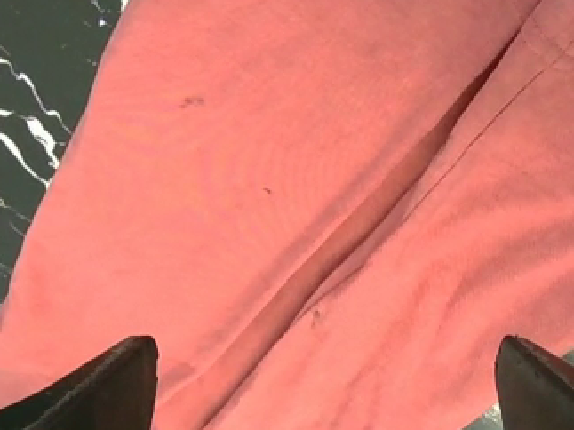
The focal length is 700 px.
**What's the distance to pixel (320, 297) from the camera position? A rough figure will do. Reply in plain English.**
From where the picture was taken, pixel (320, 297) is about 325 millimeters away.

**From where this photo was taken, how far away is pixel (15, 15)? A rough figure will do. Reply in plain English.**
Pixel (15, 15) appears at a camera distance of 359 millimeters.

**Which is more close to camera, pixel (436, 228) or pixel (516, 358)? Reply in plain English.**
Of pixel (436, 228) and pixel (516, 358), the one in front from the camera's view is pixel (516, 358).

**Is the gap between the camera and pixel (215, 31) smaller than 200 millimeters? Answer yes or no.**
no

